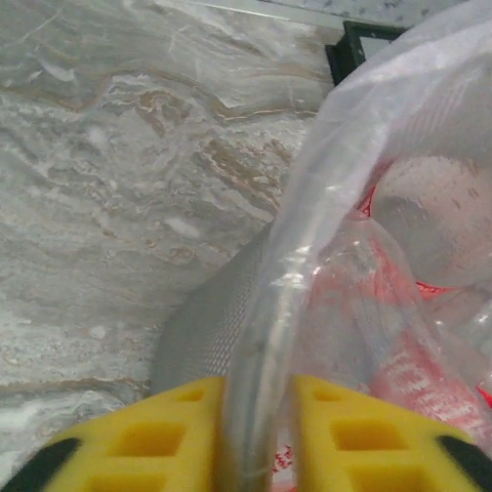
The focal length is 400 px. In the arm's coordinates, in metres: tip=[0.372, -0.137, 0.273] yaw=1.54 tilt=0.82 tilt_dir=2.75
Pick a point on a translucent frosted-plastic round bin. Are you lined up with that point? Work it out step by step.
Translucent frosted-plastic round bin: pixel (272, 278)
Going straight down, the gripper lands at: (142, 380)
Offset right in the picture ≈ -0.007 m (as if seen from straight overhead; perspective puts the point's pixel right of the landing spot)
Offset up in the picture ≈ 0.022 m
Picture right, in the arm's axes = (cos(yaw), sin(yaw)) = (cos(1.54), sin(1.54)) = (0.031, 1.000)
Picture up, in the arm's axes = (-sin(yaw), cos(yaw)) = (-1.000, 0.031)
Move = offset right × picture right + offset up × picture up = -0.007 × (0.031, 1.000) + 0.022 × (-1.000, 0.031) = (-0.022, -0.006) m
New position = tip + move = (0.372, -0.137) + (-0.022, -0.006) = (0.350, -0.143) m
Distance to move = √((-0.022)² + (-0.006)²) = 0.023 m
Lined up (within 0.02 m)? 0.023 ≥ 0.02, so no
